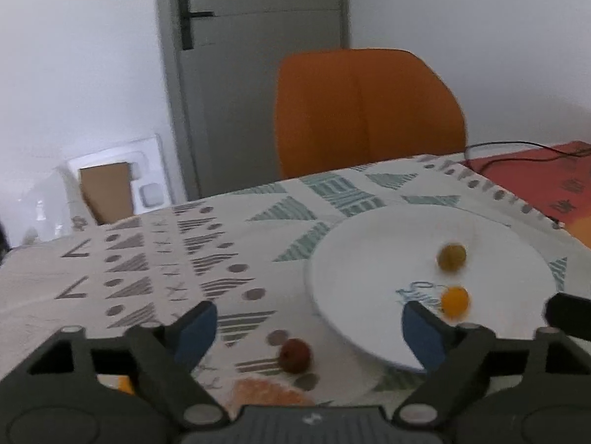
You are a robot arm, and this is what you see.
Question: The tabletop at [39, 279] — depth? Use inches. Answer in JSON.
Answer: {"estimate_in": 13.3}

Question: Can I get the width of the small dark red fruit? Use inches. Answer in JSON.
Answer: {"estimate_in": 1.0}

Question: What depth does the camera see the small dark red fruit at? Use inches. Answer in JSON.
Answer: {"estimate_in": 9.4}

Question: Which one is closer to the lens, the orange chair or the broad white plate, in this image? Answer in JSON.
Answer: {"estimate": "broad white plate"}

